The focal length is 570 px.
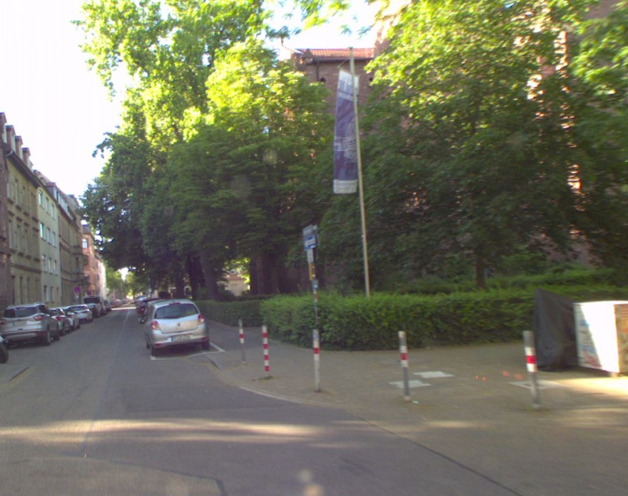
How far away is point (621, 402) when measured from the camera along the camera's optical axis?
26.2ft

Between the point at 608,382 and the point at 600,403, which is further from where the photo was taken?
the point at 608,382

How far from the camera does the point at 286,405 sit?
315 inches

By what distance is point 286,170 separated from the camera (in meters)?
25.8

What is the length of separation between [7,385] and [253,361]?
520 centimetres

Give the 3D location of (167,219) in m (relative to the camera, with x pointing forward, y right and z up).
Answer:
(28.81, -7.68, 1.46)

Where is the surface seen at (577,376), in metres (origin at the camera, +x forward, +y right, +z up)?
(9.74, 3.81, -1.94)

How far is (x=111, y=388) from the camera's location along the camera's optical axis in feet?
30.8

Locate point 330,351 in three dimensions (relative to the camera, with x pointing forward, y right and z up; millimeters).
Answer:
(12972, 253, -2277)

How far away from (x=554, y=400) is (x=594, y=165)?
436 inches

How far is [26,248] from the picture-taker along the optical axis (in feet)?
126

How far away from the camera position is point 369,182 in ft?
58.7

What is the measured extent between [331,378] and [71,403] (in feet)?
14.5

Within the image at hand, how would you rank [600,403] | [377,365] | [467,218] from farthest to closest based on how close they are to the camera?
[467,218] → [377,365] → [600,403]

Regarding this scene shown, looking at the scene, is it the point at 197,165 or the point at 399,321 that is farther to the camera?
the point at 197,165

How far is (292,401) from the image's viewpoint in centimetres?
836

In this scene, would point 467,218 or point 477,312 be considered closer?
point 477,312

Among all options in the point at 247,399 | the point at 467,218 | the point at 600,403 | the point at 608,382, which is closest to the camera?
the point at 600,403

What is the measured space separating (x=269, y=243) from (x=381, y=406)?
15434mm

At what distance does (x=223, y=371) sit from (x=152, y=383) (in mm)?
1965

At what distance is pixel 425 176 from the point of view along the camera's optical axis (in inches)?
646

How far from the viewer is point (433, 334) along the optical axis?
13.7 m

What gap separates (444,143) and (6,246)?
84.0 feet
